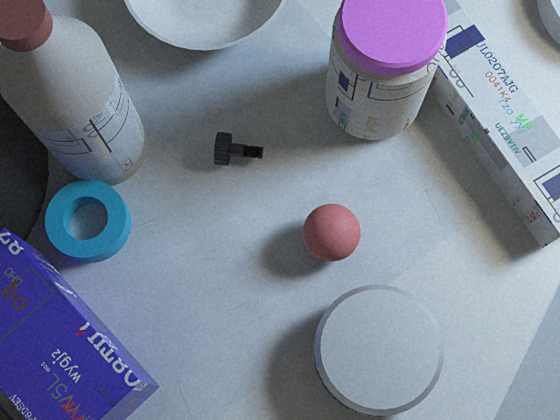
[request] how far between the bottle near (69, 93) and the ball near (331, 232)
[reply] About 19.1 centimetres, straight-line.
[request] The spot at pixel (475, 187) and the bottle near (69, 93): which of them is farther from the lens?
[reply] Probably the spot at pixel (475, 187).
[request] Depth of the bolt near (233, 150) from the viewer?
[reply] Close to 54.4 centimetres.
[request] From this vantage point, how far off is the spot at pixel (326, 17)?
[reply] That's 59.2 centimetres.
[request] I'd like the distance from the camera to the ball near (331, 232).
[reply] 50.3 centimetres from the camera.
